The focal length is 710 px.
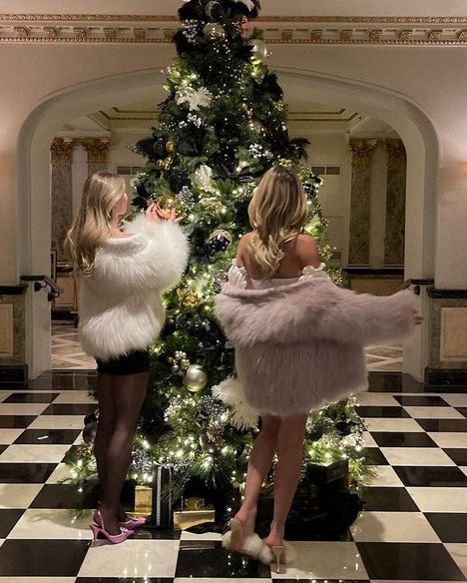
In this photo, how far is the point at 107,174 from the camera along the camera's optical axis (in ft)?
10.3

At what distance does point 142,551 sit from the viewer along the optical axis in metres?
3.32

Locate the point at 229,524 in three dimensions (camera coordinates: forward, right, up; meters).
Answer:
(3.53, -0.02, -1.13)

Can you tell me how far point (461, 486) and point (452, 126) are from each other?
139 inches

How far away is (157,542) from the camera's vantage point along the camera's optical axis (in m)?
3.41

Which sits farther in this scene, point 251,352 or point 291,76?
point 291,76

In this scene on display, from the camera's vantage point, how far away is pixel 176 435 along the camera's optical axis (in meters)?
3.69

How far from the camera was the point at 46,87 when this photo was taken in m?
6.34

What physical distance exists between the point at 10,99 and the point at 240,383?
432cm

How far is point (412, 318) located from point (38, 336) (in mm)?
4839

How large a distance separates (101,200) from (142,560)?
1610 millimetres

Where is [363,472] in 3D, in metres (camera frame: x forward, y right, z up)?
(3.99, 0.72, -0.99)

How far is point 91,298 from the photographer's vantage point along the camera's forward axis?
325 centimetres

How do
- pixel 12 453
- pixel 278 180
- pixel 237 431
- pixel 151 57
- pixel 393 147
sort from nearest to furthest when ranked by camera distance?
pixel 278 180 → pixel 237 431 → pixel 12 453 → pixel 151 57 → pixel 393 147

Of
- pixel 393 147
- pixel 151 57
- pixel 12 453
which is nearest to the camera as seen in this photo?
pixel 12 453

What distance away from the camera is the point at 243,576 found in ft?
10.2

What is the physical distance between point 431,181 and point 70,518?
457cm

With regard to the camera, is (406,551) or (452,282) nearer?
(406,551)

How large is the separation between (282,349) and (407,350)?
462cm

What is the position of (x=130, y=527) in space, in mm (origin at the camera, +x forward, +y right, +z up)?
(3505, -501, -1139)

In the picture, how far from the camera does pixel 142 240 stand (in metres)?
3.15

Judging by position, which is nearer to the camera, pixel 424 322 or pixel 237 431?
pixel 237 431

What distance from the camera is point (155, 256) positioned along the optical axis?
316 centimetres
